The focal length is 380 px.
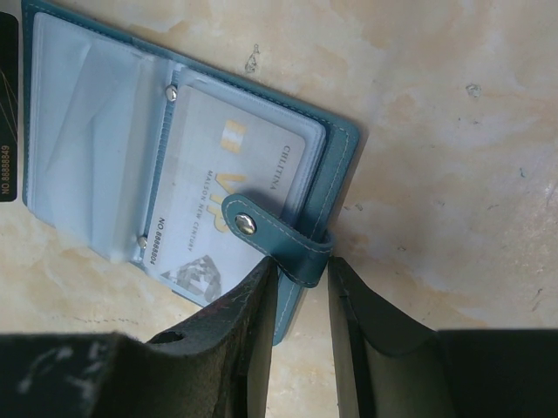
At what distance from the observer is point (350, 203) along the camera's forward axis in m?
0.141

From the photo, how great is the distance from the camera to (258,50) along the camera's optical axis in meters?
0.140

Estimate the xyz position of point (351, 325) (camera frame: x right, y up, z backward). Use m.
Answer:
(0.016, -0.025, -0.081)

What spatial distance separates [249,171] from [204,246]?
0.040m

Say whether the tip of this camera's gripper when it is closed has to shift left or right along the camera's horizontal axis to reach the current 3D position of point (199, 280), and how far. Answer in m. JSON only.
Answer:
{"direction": "left", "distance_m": 0.045}

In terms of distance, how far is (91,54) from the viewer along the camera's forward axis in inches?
6.18

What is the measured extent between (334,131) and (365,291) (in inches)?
2.28

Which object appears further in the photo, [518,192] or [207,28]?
[207,28]

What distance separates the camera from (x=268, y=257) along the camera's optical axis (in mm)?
142

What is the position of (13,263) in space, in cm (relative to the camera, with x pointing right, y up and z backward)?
(-15.9, -3.3, -24.1)

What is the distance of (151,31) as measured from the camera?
0.157m

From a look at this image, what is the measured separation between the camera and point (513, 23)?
0.343 ft

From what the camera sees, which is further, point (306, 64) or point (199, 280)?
point (199, 280)

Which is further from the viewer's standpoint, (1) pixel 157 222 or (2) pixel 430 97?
(1) pixel 157 222

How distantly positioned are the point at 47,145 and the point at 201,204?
8.3 cm

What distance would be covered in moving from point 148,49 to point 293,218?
0.290 ft

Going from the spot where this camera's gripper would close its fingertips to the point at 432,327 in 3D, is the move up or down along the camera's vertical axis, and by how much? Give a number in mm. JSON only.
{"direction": "down", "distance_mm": 25}

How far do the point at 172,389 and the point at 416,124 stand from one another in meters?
0.110

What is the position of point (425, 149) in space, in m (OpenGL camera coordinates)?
(0.050, 0.020, -0.125)

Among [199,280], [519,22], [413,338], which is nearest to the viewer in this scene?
[413,338]

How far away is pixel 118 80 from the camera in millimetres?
154

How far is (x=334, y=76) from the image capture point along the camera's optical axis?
131mm

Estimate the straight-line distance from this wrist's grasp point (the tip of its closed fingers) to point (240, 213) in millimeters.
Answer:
32

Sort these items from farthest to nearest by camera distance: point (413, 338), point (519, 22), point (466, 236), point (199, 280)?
point (199, 280) > point (466, 236) > point (519, 22) > point (413, 338)

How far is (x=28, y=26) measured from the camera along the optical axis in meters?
0.173

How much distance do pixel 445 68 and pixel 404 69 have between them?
1.3cm

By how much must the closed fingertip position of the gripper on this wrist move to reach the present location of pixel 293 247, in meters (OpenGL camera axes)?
(-0.005, 0.007, 0.012)
